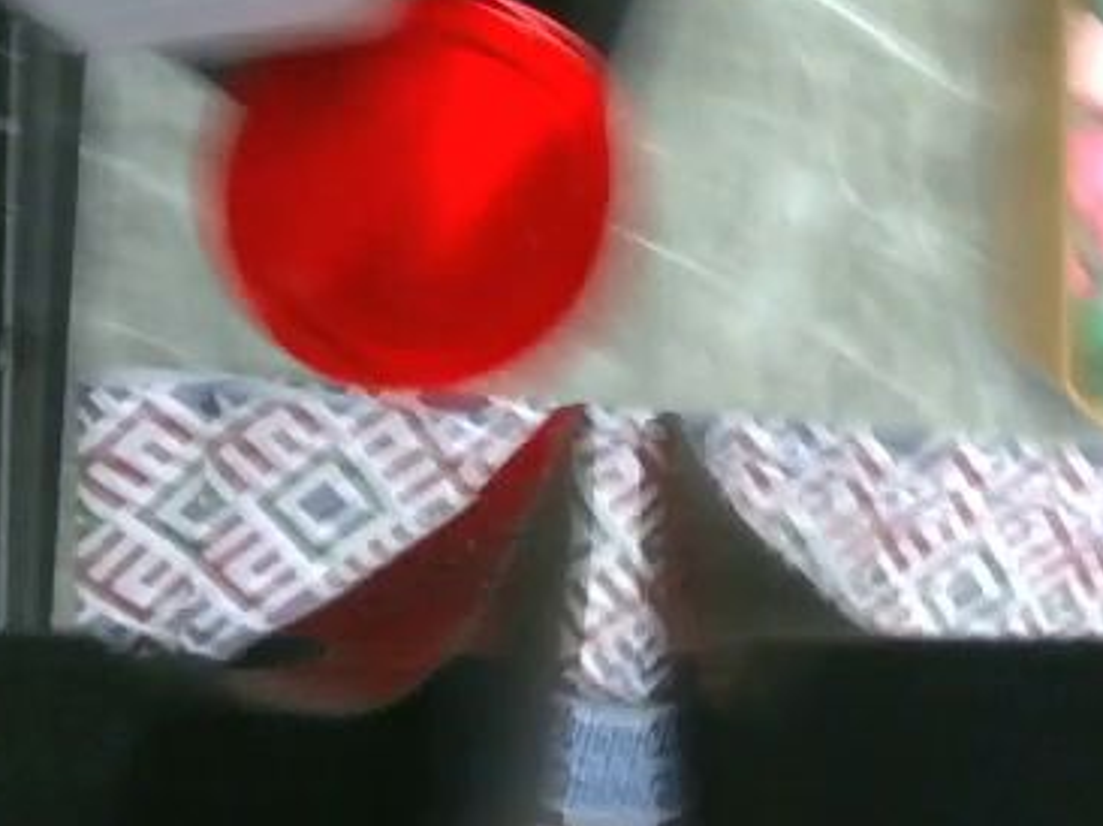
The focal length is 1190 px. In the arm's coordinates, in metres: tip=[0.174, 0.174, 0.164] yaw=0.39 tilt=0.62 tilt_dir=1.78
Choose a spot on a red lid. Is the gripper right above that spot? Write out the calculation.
Red lid: pixel (414, 179)
Going straight down, the gripper lands at: (592, 341)
Offset right in the image ≈ -0.027 m
Offset up in the image ≈ 0.027 m
Image right, in the arm's axes = (cos(yaw), sin(yaw)) = (cos(0.39), sin(0.39)) = (0.925, 0.380)
Image up, in the arm's axes = (-sin(yaw), cos(yaw)) = (-0.380, 0.925)
Move = offset right × image right + offset up × image up = -0.027 × (0.925, 0.380) + 0.027 × (-0.380, 0.925) = (-0.035, 0.015) m
New position = tip + move = (0.174, 0.174) + (-0.035, 0.015) = (0.139, 0.189) m
Distance to move = √((-0.035)² + 0.015²) = 0.038 m
Lined up (within 0.02 m)? 0.038 ≥ 0.02, so no
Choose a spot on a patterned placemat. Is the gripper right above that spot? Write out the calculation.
Patterned placemat: pixel (242, 501)
Going straight down, the gripper lands at: (592, 341)
Offset right in the image ≈ -0.085 m
Offset up in the image ≈ -0.075 m
Image right, in the arm's axes = (cos(yaw), sin(yaw)) = (cos(0.39), sin(0.39)) = (0.925, 0.380)
Image up, in the arm's axes = (-sin(yaw), cos(yaw)) = (-0.380, 0.925)
Move = offset right × image right + offset up × image up = -0.085 × (0.925, 0.380) + (-0.075) × (-0.380, 0.925) = (-0.050, -0.102) m
New position = tip + move = (0.174, 0.174) + (-0.050, -0.102) = (0.124, 0.072) m
Distance to move = √((-0.050)² + (-0.102)²) = 0.114 m
Lined up (within 0.02 m)? 0.114 ≥ 0.02, so no
